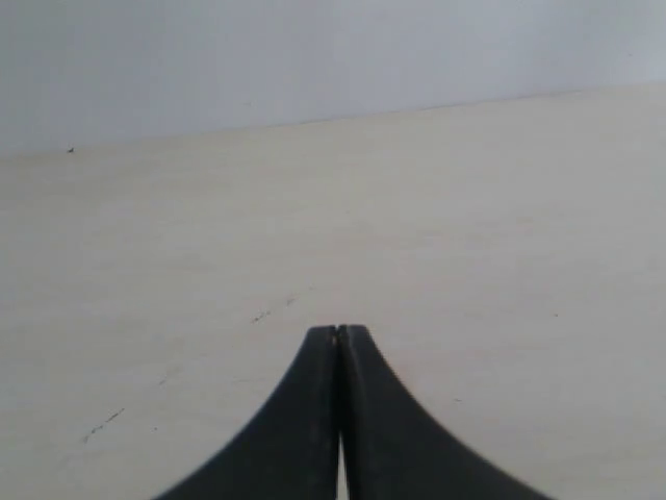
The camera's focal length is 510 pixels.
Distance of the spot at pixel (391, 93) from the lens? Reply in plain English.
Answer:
Roughly 26.1 inches from the viewpoint.
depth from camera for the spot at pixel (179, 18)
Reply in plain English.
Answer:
The spot at pixel (179, 18) sits about 22.9 inches away.
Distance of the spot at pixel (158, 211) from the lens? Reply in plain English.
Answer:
Maybe 20.0 inches.
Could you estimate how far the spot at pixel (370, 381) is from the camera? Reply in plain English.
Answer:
It's 3.5 inches away.
